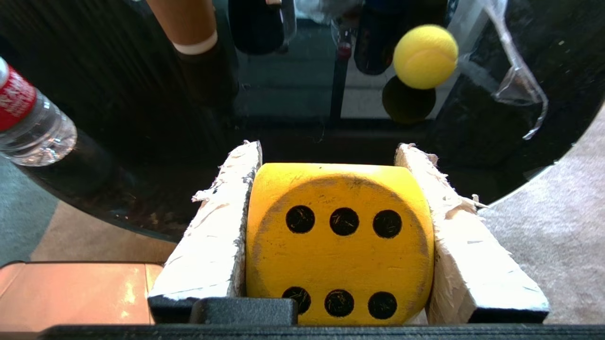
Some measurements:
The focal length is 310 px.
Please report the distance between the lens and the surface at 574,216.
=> around 72.9 centimeters
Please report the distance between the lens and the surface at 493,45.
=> around 39.1 centimeters
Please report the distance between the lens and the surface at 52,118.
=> around 29.5 centimeters
